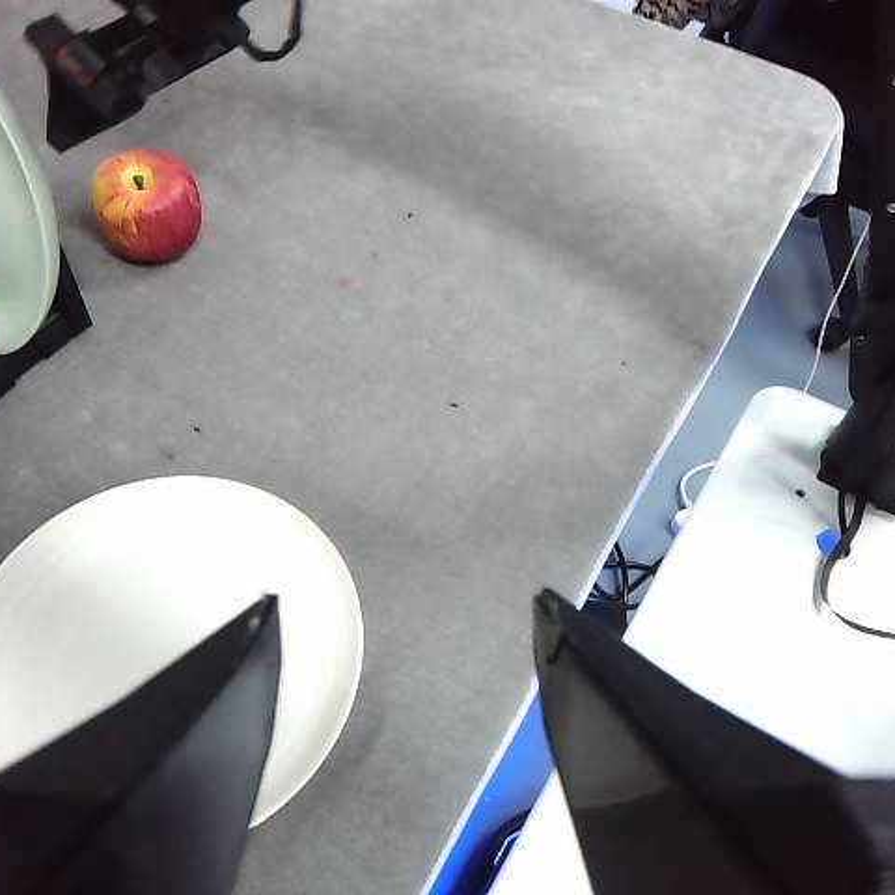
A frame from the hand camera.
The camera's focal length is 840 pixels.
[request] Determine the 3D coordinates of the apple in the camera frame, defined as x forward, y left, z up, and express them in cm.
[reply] (56.7, 17.7, 17.2)
